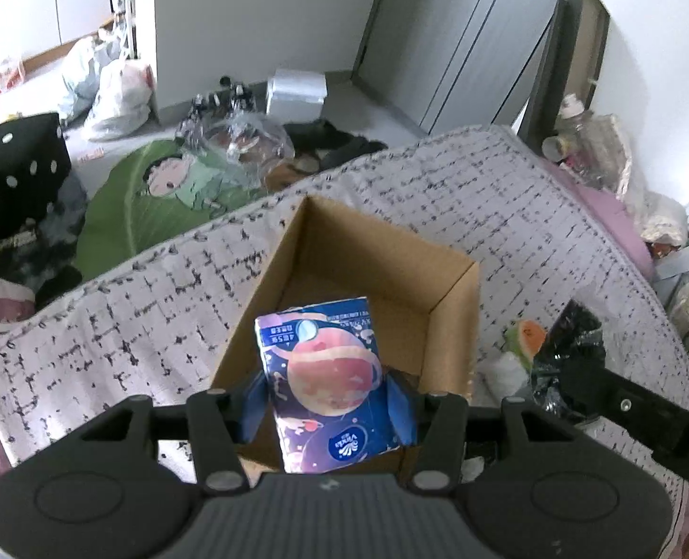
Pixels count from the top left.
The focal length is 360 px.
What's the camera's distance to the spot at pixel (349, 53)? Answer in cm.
134.3cm
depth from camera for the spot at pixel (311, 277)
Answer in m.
0.331m
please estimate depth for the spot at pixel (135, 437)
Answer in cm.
6.6cm
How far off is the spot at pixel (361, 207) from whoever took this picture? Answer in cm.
39.3cm
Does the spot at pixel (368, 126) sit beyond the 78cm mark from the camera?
Yes
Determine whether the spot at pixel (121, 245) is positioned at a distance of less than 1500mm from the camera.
Yes
